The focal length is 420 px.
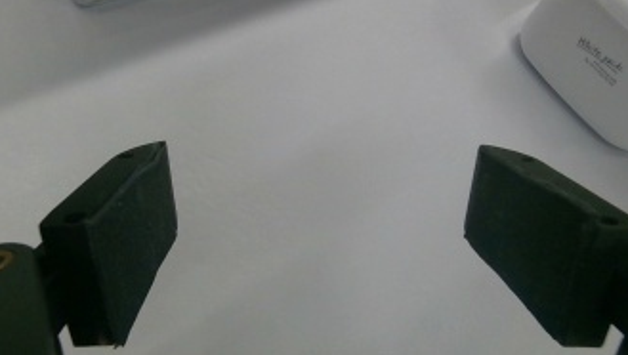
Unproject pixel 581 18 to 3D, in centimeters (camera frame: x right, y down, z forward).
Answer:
(13.3, -8.0, 21.3)

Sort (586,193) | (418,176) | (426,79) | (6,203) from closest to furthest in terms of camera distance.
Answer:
(586,193) < (6,203) < (418,176) < (426,79)

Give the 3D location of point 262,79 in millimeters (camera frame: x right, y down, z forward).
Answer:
(-28, -53, 224)

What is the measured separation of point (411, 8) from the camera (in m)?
0.26

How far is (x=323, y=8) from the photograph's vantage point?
253 mm

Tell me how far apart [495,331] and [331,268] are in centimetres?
7.9

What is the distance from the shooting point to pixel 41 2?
0.22 m

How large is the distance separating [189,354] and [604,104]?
0.784 ft

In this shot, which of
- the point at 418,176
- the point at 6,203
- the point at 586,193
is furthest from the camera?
the point at 418,176

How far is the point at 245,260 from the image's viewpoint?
18.2 cm

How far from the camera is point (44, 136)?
190 millimetres

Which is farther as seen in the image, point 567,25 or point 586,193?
point 567,25

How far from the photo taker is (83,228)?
6.8 centimetres

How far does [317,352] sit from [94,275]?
12.2cm

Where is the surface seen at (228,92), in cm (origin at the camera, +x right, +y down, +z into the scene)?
(-4.6, -4.5, 21.7)

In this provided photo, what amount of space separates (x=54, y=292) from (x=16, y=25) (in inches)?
8.21

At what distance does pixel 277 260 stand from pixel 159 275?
0.168 feet

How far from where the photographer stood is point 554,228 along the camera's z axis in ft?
0.27

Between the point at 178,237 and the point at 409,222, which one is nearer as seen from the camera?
the point at 178,237

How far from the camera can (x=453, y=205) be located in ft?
0.69

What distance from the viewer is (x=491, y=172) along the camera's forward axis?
0.326ft

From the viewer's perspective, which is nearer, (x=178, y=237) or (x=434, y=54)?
(x=178, y=237)

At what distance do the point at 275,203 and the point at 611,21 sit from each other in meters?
0.18
